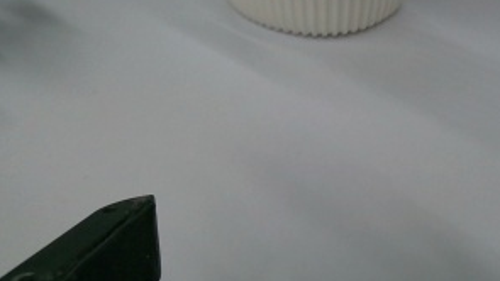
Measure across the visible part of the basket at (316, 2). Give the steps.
Actual size ≈ 12.2 cm
Edge pixels: (234, 6), (399, 6)
Size in the image = 399 - 234 = 165 px
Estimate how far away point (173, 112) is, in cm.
22.0
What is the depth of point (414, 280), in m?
0.149
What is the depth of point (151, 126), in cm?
21.4
